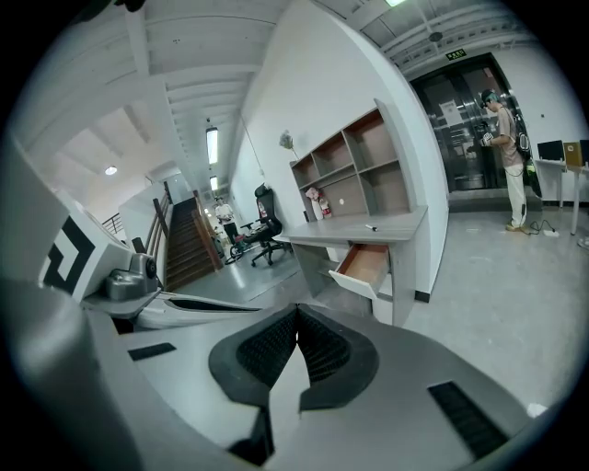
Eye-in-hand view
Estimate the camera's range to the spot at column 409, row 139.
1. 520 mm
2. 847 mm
1. 520 mm
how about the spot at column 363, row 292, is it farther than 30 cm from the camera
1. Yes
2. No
1. Yes
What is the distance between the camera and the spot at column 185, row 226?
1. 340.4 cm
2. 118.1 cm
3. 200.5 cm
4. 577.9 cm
1. 340.4 cm
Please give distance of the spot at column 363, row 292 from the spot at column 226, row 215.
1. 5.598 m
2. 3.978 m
2. 3.978 m
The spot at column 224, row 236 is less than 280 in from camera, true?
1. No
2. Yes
2. Yes
